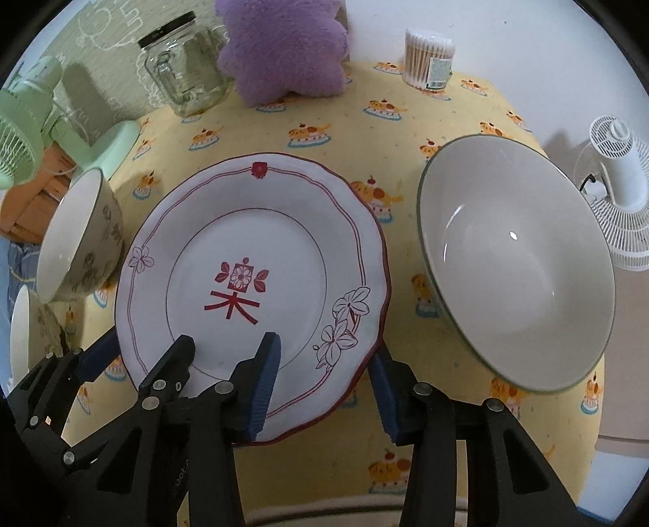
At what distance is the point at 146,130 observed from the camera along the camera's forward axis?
9.89 inches

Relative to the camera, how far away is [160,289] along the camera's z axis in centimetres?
14.9

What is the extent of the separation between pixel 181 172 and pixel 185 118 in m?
0.112

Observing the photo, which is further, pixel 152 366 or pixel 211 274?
pixel 211 274

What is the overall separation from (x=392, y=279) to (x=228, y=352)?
0.357 ft

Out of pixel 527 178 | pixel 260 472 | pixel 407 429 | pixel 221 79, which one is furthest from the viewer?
pixel 221 79

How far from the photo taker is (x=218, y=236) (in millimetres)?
161

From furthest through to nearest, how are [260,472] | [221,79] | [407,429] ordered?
[221,79]
[260,472]
[407,429]

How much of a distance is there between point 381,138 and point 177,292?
200 mm

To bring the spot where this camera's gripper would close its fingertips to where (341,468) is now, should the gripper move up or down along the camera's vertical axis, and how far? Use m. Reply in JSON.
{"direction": "down", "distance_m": 0.075}

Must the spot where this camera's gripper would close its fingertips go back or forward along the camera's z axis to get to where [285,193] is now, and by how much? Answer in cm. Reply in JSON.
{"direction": "forward", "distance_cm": 2.1}

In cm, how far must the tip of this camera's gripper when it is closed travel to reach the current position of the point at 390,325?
4.0

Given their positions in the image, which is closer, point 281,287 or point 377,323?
point 377,323

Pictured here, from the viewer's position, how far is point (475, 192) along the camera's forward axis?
105mm

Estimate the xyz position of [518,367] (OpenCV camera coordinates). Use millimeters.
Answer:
(78, 36, 72)

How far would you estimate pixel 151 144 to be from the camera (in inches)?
9.17

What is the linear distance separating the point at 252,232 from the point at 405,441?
14.5 centimetres

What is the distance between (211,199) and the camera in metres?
0.158

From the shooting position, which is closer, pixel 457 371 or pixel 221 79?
pixel 457 371

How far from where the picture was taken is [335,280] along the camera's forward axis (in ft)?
0.438

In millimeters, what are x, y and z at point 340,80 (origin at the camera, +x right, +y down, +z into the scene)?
(18, -199, 194)

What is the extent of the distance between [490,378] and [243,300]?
0.162 metres

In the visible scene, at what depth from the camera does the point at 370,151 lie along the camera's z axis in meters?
0.180

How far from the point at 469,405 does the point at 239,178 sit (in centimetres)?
17.8

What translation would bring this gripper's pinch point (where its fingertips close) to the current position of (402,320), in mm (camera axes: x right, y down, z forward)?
(46, -11, 10)

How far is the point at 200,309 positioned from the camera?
14.8 cm

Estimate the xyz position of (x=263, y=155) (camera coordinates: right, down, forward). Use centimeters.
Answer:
(-4.0, -8.1, 15.0)
